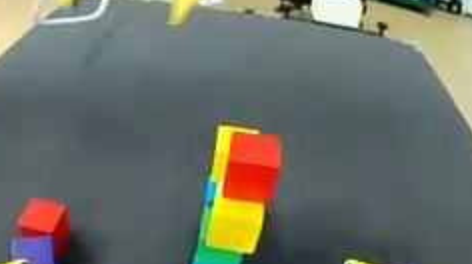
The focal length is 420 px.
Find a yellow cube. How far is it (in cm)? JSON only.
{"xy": [237, 223], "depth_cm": 24.3}
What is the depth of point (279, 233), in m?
0.35
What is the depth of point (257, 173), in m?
0.24
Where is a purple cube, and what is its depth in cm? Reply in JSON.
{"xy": [27, 249], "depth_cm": 27.1}
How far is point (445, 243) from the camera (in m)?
0.34
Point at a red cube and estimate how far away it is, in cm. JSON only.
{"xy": [255, 163], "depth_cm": 23.6}
